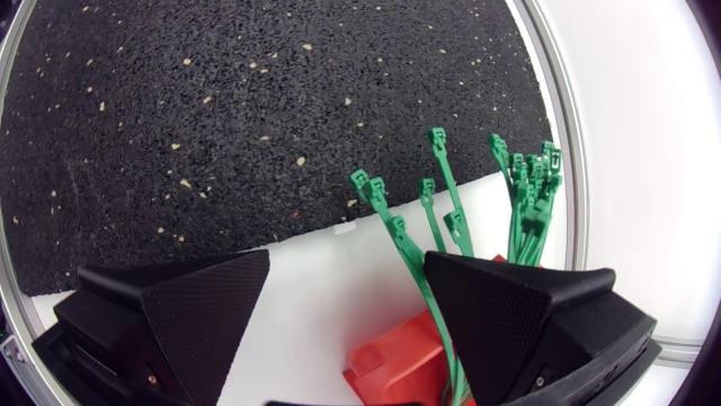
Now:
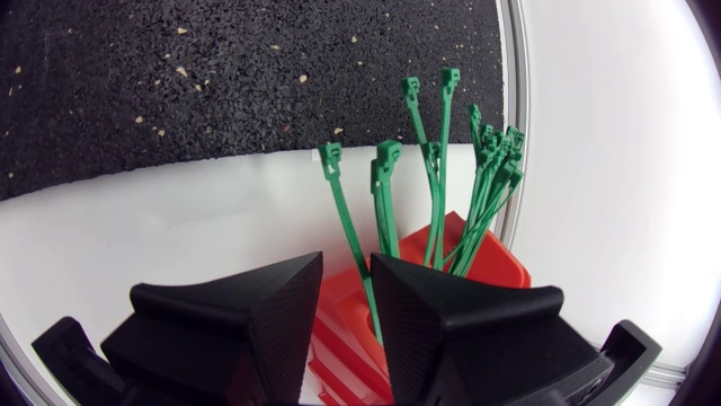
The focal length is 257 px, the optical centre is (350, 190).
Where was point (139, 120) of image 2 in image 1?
[160, 230]
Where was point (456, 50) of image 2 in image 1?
[474, 67]
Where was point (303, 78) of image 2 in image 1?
[301, 160]
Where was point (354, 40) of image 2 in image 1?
[348, 102]
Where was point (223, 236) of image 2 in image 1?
[259, 315]
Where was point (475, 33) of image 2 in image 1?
[491, 39]
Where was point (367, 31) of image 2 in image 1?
[361, 86]
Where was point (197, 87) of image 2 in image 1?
[202, 194]
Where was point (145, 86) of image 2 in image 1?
[159, 201]
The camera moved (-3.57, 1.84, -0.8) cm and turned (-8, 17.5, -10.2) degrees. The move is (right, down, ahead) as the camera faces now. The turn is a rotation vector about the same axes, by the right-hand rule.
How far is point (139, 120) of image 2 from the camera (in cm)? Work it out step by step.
Same point in image 1: (160, 230)
Lens distortion: too large to triangulate
Depth ≈ 8.0 cm
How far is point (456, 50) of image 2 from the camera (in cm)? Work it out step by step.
Same point in image 1: (474, 67)
Lens distortion: too large to triangulate
Depth ≈ 21.6 cm
